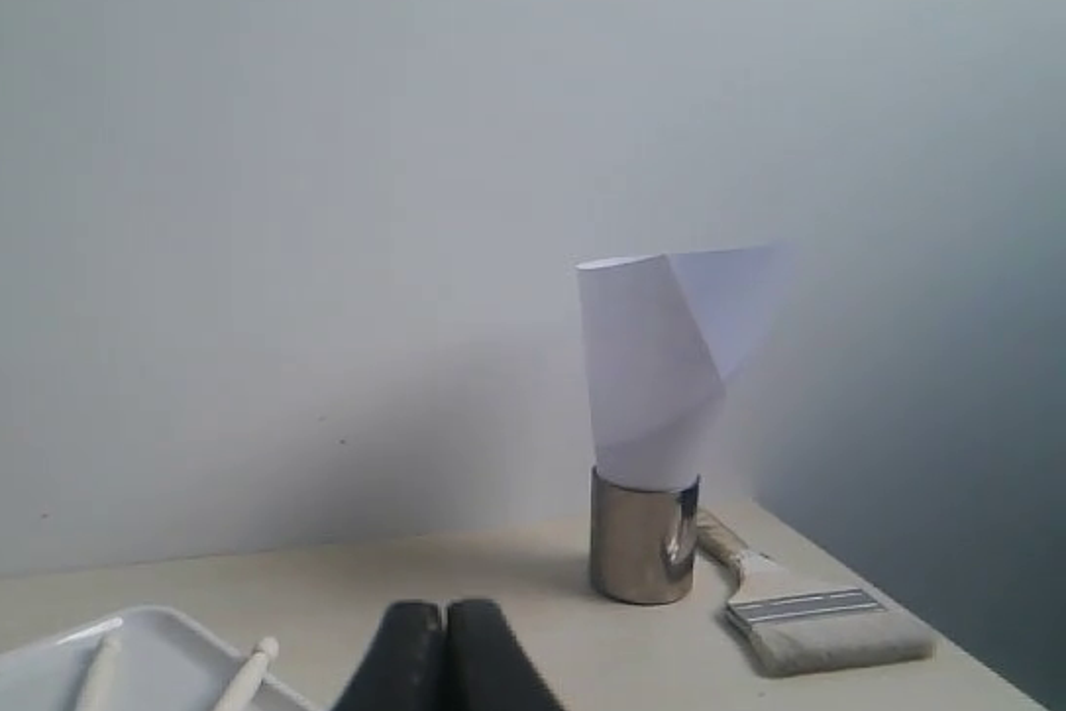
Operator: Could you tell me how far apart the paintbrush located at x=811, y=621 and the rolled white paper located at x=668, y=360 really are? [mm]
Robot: 184
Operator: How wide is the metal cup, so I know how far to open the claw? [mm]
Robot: 68
